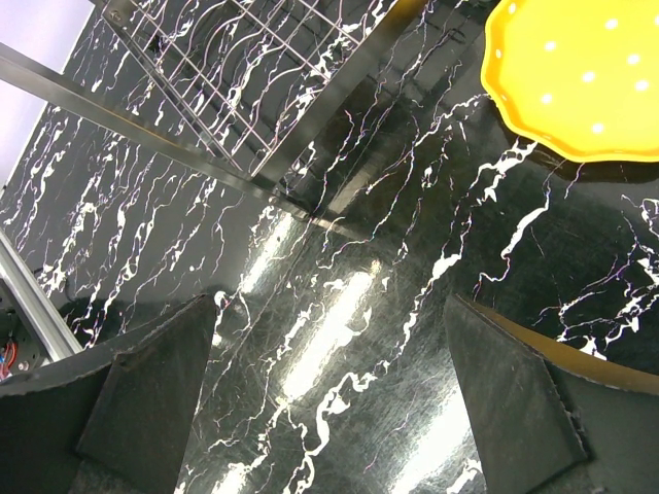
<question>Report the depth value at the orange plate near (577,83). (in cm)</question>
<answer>Roughly 30.3 cm</answer>
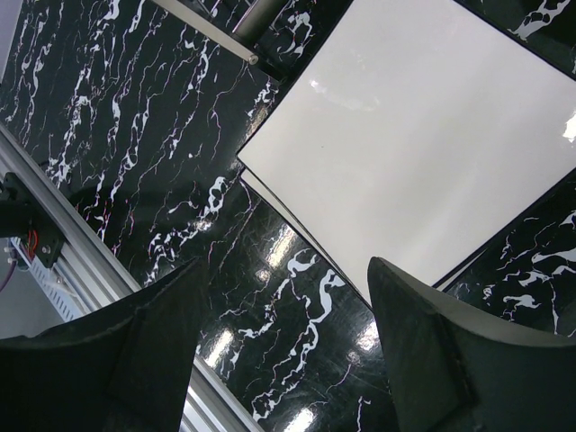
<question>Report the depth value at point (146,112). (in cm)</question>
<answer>Roughly 46.2 cm</answer>
